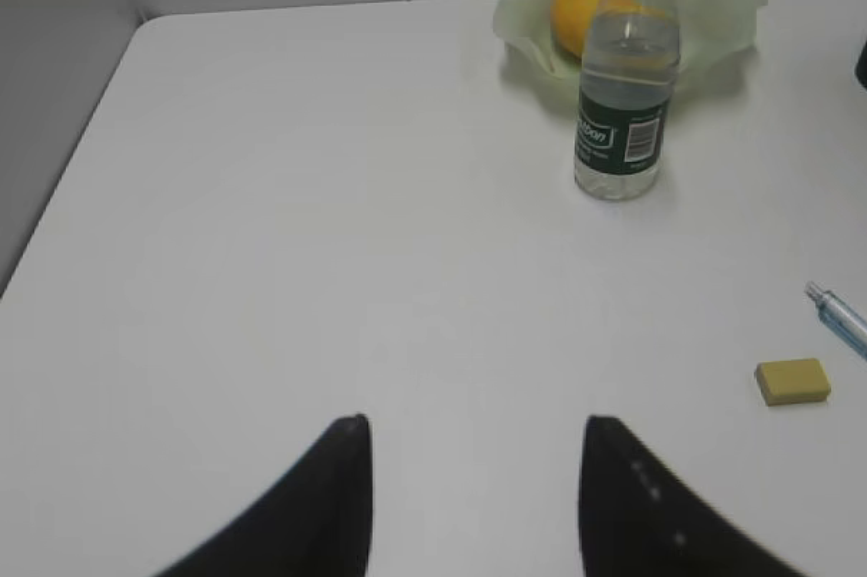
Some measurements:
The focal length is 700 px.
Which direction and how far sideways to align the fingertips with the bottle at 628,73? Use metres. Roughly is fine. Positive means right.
0.10
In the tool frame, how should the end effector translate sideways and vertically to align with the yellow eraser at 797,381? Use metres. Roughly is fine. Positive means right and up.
[0.18, -0.11]
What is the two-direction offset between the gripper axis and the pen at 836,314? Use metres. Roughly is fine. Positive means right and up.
[0.21, -0.09]
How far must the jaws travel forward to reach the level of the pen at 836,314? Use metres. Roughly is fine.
0.28
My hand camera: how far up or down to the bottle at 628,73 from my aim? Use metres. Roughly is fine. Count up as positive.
0.04
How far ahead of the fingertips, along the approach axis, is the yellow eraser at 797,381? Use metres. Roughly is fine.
0.24
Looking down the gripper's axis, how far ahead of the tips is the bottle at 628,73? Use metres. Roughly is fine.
0.34
